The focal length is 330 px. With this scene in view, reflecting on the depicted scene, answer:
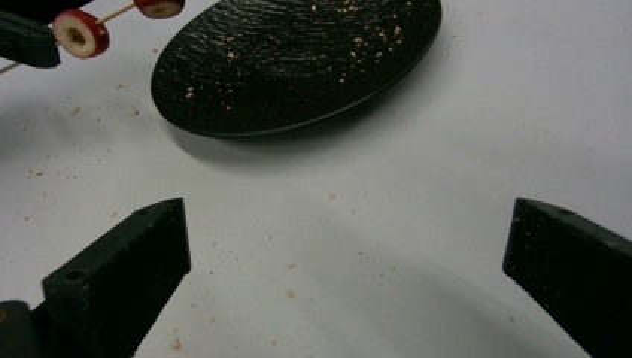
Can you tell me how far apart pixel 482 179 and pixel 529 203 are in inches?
2.94

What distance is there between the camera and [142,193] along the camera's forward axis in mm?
199

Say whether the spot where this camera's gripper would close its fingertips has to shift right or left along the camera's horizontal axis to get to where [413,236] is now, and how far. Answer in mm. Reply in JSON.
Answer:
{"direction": "right", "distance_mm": 34}

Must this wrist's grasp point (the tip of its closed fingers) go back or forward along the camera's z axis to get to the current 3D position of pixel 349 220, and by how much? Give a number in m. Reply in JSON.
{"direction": "forward", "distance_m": 0.041}

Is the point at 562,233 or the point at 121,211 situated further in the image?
the point at 121,211

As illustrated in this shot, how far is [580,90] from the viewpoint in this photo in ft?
0.55

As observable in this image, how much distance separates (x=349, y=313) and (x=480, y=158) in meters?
0.10

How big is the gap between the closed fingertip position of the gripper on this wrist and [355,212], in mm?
45

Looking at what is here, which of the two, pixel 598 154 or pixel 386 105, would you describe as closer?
pixel 598 154

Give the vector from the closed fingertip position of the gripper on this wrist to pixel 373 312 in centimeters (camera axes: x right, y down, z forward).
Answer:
(1.4, 4.6, 1.4)

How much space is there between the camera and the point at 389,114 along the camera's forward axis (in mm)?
189

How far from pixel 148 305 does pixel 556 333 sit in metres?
0.13

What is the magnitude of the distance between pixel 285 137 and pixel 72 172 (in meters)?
0.16

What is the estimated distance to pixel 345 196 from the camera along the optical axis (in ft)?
0.53

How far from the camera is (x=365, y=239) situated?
5.74 inches

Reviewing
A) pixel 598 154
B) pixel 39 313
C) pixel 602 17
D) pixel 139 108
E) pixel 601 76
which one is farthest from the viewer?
pixel 139 108

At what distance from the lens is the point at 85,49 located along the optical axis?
210 millimetres

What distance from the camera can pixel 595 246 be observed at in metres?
0.06

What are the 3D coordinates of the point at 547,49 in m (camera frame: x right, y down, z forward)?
(0.137, -0.076, 0.189)

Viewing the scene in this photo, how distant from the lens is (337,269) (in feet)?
0.46

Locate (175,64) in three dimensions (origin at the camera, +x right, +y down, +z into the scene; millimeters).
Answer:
(-107, -87, 247)

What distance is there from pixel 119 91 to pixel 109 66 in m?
0.06

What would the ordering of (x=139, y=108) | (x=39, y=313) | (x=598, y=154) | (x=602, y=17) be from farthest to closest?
1. (x=139, y=108)
2. (x=602, y=17)
3. (x=598, y=154)
4. (x=39, y=313)

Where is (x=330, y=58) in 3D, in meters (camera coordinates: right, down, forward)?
(0.010, -0.081, 0.219)

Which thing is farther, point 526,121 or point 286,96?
point 286,96

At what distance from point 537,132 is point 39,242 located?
28.5cm

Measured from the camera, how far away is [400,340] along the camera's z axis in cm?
11.9
